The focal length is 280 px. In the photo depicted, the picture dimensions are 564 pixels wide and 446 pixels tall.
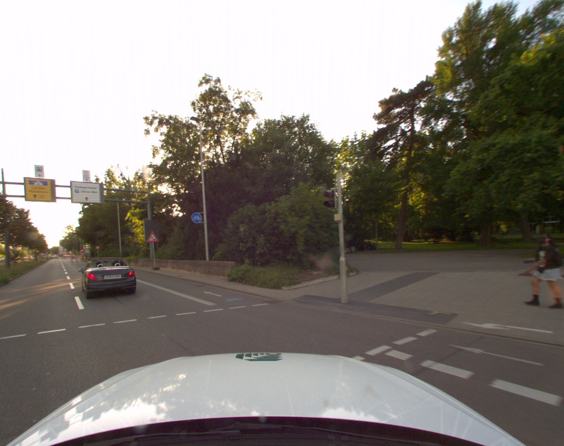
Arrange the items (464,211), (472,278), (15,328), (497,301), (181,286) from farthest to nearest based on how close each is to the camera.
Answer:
1. (464,211)
2. (181,286)
3. (472,278)
4. (497,301)
5. (15,328)

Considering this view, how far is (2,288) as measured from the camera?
42.6 feet

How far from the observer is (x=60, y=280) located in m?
16.4

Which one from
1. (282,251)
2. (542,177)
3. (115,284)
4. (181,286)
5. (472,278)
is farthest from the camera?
(542,177)

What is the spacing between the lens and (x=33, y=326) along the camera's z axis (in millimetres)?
5737

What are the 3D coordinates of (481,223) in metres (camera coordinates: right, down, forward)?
(19.24, 0.12, 29.44)

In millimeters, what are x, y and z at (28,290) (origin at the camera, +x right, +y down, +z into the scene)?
(-11916, 3104, 11809)

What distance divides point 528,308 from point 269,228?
28.7ft

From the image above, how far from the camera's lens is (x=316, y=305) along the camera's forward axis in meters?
7.76

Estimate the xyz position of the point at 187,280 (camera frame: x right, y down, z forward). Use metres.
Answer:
(-5.04, 2.99, 14.11)

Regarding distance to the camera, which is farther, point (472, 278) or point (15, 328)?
point (472, 278)

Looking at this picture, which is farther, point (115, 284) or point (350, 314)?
point (115, 284)

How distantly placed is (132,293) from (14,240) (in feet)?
102

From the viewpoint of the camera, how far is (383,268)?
613 inches

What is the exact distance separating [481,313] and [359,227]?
38.3m

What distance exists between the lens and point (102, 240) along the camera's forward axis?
5049cm

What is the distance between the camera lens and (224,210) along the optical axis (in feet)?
57.3

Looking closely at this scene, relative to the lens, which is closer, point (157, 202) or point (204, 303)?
point (204, 303)

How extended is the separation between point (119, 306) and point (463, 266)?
585 inches

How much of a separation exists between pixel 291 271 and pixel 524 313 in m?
7.21

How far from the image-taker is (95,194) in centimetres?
2144

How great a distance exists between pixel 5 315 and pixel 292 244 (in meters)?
10.4

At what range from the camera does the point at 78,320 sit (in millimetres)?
6275
